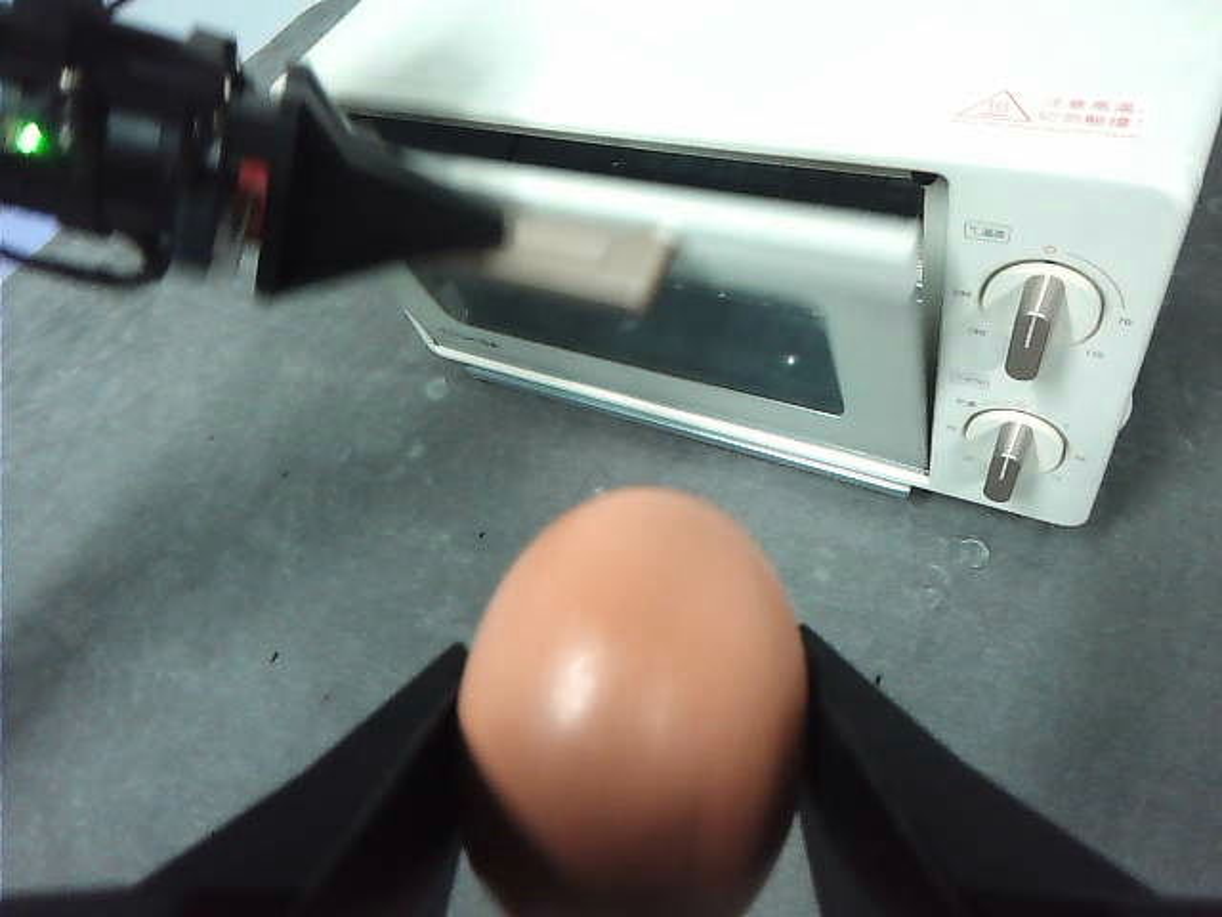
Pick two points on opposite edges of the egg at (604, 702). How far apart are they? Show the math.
Physical size ≈ 4.0 cm
Opposite edges: (459, 702), (806, 702)
Size in pixels = 806 - 459 = 347 px
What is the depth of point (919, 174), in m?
0.260
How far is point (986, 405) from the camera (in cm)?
32.5
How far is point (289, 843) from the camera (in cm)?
7.2
